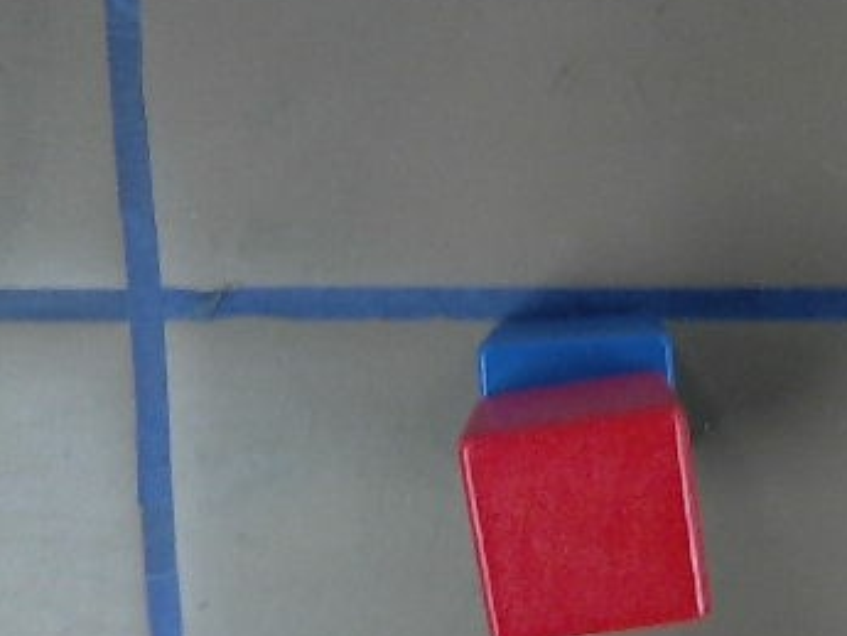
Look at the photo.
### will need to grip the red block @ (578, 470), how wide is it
approximately 50 millimeters

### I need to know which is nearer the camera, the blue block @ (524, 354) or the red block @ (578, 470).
the red block

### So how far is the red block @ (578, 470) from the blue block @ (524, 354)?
approximately 50 millimeters

